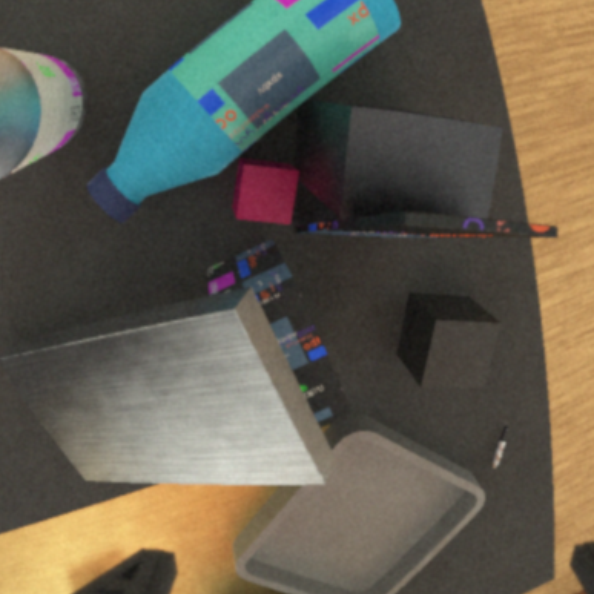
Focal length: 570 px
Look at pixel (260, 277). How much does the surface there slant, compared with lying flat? 90 degrees
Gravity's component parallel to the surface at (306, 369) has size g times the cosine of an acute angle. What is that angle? 90 degrees
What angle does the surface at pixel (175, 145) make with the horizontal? 24 degrees
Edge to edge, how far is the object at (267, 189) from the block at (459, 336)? 10.6 centimetres
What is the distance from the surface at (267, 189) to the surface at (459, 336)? 15.1 centimetres
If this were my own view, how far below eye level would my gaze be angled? 66 degrees
